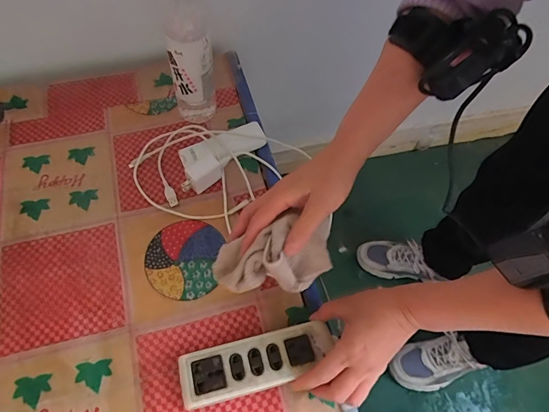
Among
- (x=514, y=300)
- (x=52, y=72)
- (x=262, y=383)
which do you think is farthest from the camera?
(x=52, y=72)

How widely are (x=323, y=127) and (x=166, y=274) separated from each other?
0.67 metres

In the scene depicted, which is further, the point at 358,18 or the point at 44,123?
the point at 358,18

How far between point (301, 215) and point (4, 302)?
389 mm

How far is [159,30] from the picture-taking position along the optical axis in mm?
697

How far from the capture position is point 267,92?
86.4 cm

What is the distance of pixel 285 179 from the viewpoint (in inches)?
15.77

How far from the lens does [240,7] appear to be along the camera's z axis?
63.8 centimetres

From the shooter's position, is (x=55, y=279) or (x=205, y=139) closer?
(x=55, y=279)

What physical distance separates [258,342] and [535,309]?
0.26m

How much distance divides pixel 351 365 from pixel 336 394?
0.124 ft

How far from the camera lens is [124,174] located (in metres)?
0.56

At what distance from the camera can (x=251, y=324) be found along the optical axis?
47.2 cm

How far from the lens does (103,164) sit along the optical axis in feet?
1.85

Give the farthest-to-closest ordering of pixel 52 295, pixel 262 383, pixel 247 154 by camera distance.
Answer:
pixel 247 154 > pixel 52 295 > pixel 262 383

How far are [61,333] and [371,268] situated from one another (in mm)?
775

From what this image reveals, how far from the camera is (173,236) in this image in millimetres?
517

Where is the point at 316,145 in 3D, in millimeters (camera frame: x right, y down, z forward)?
(114, -167, 1051)

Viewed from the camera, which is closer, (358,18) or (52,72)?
(52,72)

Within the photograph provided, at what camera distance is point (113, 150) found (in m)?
0.58

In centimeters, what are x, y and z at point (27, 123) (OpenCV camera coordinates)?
(-40.4, -13.5, 59.1)

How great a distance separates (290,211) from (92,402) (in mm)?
307

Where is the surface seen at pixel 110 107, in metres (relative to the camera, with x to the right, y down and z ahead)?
(-0.278, -0.167, 0.618)
